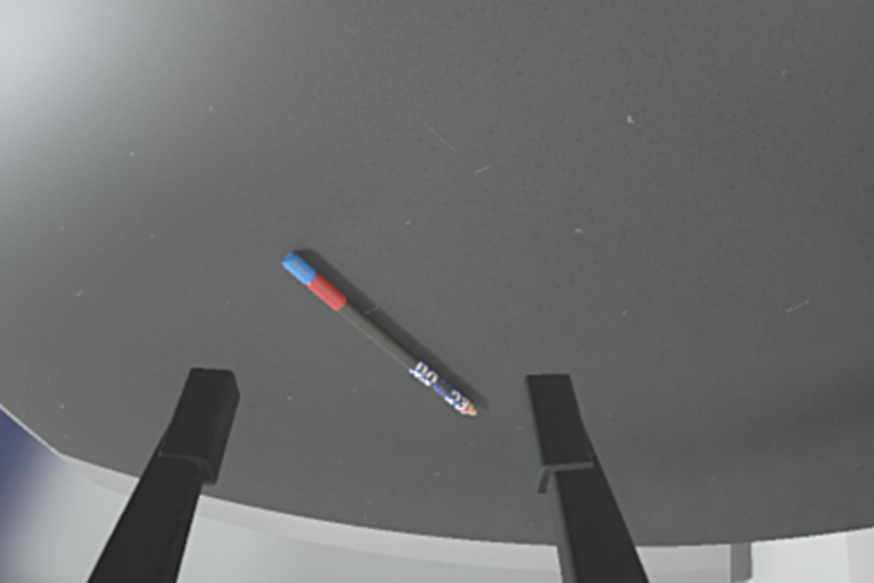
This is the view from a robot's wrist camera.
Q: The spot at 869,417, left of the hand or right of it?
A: Right
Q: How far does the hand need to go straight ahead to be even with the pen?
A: 12.8 cm
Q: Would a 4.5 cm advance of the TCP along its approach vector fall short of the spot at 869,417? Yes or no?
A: Yes
